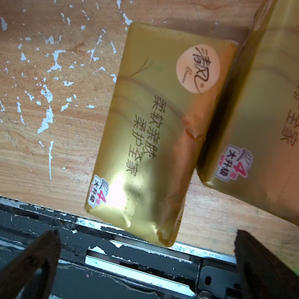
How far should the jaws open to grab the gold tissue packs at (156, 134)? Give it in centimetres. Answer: Approx. 7.8 centimetres.
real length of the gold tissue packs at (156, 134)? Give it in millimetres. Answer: Approx. 148 millimetres.
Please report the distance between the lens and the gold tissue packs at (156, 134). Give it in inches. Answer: Approx. 5.1 inches.
